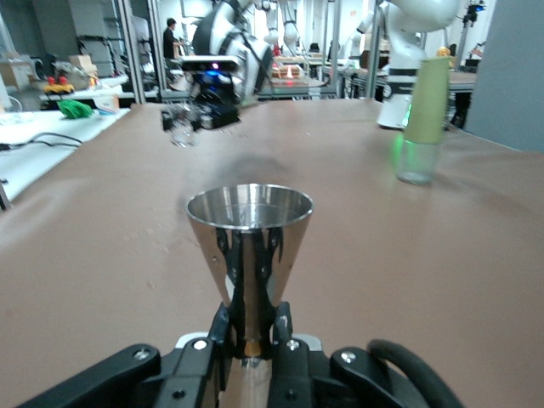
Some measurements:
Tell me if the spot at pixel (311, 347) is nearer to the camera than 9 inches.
Yes
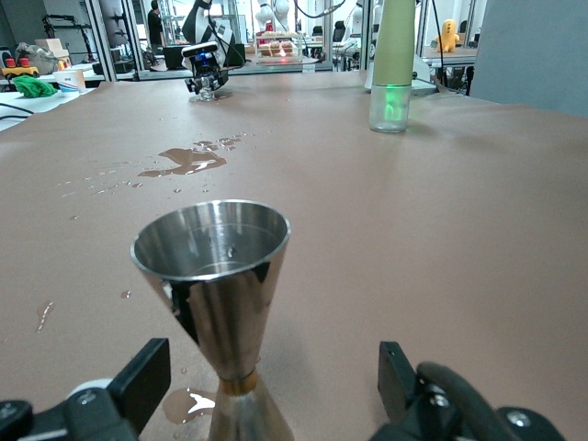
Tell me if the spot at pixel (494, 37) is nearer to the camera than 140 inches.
Yes
